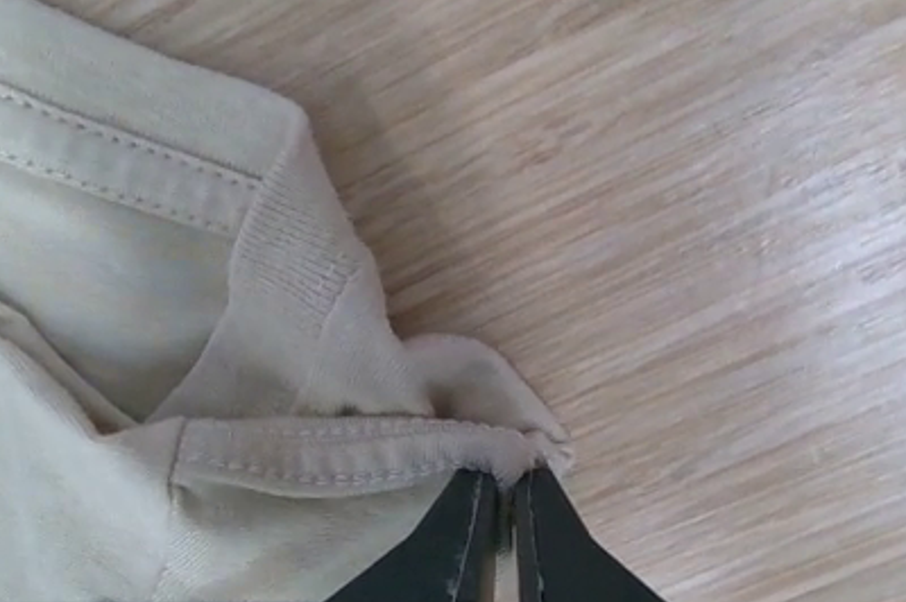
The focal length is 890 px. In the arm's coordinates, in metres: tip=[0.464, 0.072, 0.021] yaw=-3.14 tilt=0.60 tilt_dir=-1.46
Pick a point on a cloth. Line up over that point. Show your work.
Cloth: at (100, 370)
Where the gripper would land: (503, 493)
Offset right in the picture ≈ -0.070 m
Offset up in the picture ≈ 0.019 m
Picture right, in the arm's axes = (cos(yaw), sin(yaw)) = (cos(-3.14), sin(-3.14)) = (-1.000, -0.002)
Picture up, in the arm's axes = (-sin(yaw), cos(yaw)) = (0.002, -1.000)
Move = offset right × picture right + offset up × picture up = -0.070 × (-1.000, -0.002) + 0.019 × (0.002, -1.000) = (0.070, -0.019) m
Goal = tip + move = (0.464, 0.072) + (0.070, -0.019) = (0.534, 0.053) m
Length of the move = √(0.070² + (-0.019)²) = 0.073 m
Lined up already (within 0.02 m)? 0.073 ≥ 0.02, so no
